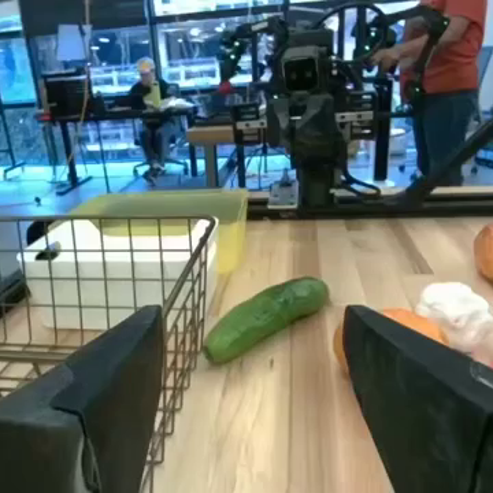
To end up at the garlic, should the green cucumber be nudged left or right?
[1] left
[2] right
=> [2]
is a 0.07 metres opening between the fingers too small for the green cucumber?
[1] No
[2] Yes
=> [1]
